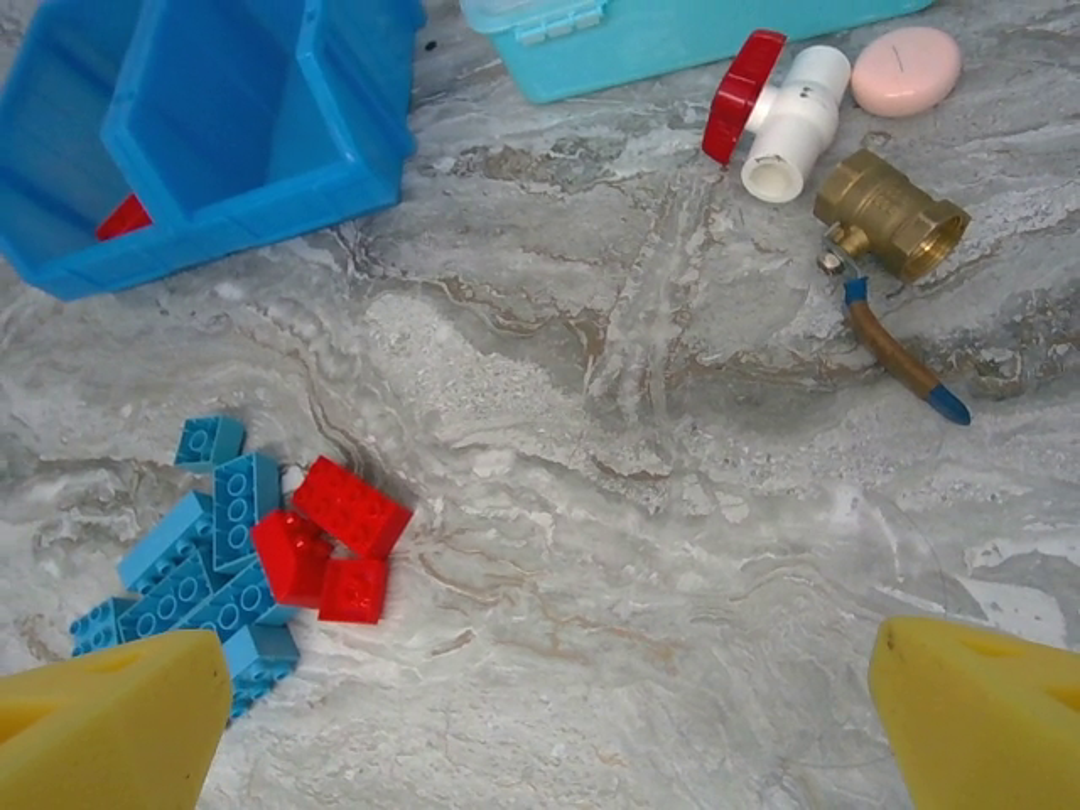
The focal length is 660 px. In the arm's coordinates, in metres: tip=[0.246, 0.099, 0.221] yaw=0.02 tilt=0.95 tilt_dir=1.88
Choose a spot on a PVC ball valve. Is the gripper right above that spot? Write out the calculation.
PVC ball valve: pixel (793, 117)
Spot straight below the gripper: (741, 697)
Gap right in the image: about 0.067 m
Gap up in the image: about 0.254 m
Image right, in the arm's axes = (cos(yaw), sin(yaw)) = (cos(0.02), sin(0.02)) = (1.000, 0.020)
Image up, in the arm's axes = (-sin(yaw), cos(yaw)) = (-0.020, 1.000)
Move = gap right * image right + gap up * image up = 0.067 * (1.000, 0.020) + 0.254 * (-0.020, 1.000) = (0.062, 0.255) m
Goal = tip + move = (0.246, 0.099) + (0.062, 0.255) = (0.308, 0.354) m
Distance to move = sqrt(0.062^2 + 0.255^2) = 0.262 m
Lined up (within 0.02 m)? 0.262 >= 0.02, so no
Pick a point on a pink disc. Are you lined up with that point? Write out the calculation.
Pink disc: pixel (905, 71)
Spot straight below the gripper: (741, 697)
Gap right in the image: about 0.124 m
Gap up in the image: about 0.280 m
Image right, in the arm's axes = (cos(yaw), sin(yaw)) = (cos(0.02), sin(0.02)) = (1.000, 0.020)
Image up, in the arm's axes = (-sin(yaw), cos(yaw)) = (-0.020, 1.000)
Move = gap right * image right + gap up * image up = 0.124 * (1.000, 0.020) + 0.280 * (-0.020, 1.000) = (0.118, 0.282) m
Goal = tip + move = (0.246, 0.099) + (0.118, 0.282) = (0.364, 0.381) m
Distance to move = sqrt(0.118^2 + 0.282^2) = 0.306 m
Lined up (within 0.02 m)? 0.306 >= 0.02, so no
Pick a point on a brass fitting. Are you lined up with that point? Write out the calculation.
Brass fitting: pixel (874, 211)
Spot straight below the gripper: (741, 697)
Gap right in the image: about 0.090 m
Gap up in the image: about 0.193 m
Image right, in the arm's axes = (cos(yaw), sin(yaw)) = (cos(0.02), sin(0.02)) = (1.000, 0.020)
Image up, in the arm's axes = (-sin(yaw), cos(yaw)) = (-0.020, 1.000)
Move = gap right * image right + gap up * image up = 0.090 * (1.000, 0.020) + 0.193 * (-0.020, 1.000) = (0.086, 0.195) m
Goal = tip + move = (0.246, 0.099) + (0.086, 0.195) = (0.332, 0.294) m
Distance to move = sqrt(0.086^2 + 0.195^2) = 0.213 m
Lined up (within 0.02 m)? 0.213 >= 0.02, so no
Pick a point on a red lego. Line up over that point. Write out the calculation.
Red lego: pixel (350, 510)
Spot straight below the gripper: (741, 697)
Gap right in the image: about -0.186 m
Gap up in the image: about 0.096 m
Image right, in the arm's axes = (cos(yaw), sin(yaw)) = (cos(0.02), sin(0.02)) = (1.000, 0.020)
Image up, in the arm's axes = (-sin(yaw), cos(yaw)) = (-0.020, 1.000)
Move = gap right * image right + gap up * image up = -0.186 * (1.000, 0.020) + 0.096 * (-0.020, 1.000) = (-0.188, 0.092) m
Goal = tip + move = (0.246, 0.099) + (-0.188, 0.092) = (0.058, 0.191) m
Distance to move = sqrt((-0.188)^2 + 0.092^2) = 0.209 m
Lined up before the move (within 0.02 m)? 0.209 >= 0.02, so no
